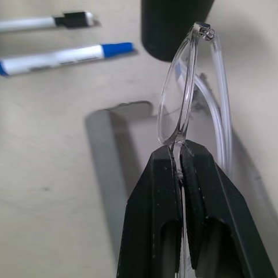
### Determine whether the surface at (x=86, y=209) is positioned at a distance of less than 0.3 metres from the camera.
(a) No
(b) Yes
b

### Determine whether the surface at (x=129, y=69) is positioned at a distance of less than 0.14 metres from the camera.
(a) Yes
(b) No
b

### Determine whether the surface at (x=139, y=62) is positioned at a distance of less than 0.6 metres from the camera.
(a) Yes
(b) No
a

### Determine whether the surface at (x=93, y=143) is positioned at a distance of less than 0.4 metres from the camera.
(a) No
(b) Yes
b

